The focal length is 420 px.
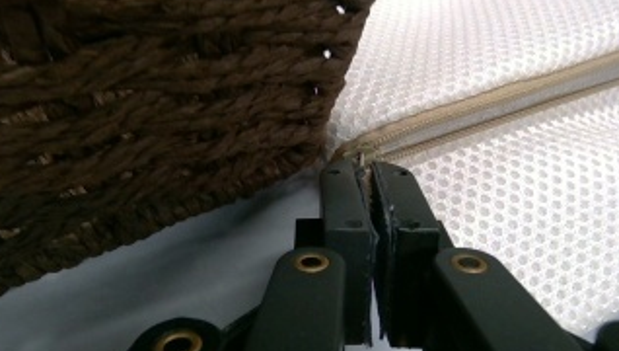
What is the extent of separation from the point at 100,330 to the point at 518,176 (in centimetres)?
11.2

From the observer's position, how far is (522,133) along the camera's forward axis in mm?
128

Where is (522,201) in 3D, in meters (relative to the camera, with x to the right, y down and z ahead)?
(0.056, 0.007, 0.108)

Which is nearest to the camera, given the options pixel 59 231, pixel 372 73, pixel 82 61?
pixel 82 61

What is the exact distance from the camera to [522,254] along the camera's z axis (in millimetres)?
100

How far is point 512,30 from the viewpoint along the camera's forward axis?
15.4 cm

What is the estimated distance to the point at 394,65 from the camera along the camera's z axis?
5.19 inches

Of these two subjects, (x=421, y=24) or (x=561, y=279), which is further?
(x=421, y=24)

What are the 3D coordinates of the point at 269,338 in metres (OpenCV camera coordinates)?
(-0.005, 0.022, 0.057)

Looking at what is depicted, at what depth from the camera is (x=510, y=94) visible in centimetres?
12.9

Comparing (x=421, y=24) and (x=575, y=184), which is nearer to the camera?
(x=575, y=184)

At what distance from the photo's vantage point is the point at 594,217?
0.11 metres

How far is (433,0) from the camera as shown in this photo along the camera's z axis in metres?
0.18

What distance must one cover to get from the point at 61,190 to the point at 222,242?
0.04 meters

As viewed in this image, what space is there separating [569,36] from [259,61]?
0.13 m

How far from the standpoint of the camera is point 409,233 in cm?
7.5

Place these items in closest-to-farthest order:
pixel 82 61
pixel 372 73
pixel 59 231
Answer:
pixel 82 61, pixel 59 231, pixel 372 73

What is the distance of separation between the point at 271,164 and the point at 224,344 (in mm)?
60

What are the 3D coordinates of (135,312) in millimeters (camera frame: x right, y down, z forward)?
(-41, 32, 99)

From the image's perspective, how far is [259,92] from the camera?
3.43 inches

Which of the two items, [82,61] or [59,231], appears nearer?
[82,61]

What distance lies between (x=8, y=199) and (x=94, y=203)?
15 millimetres
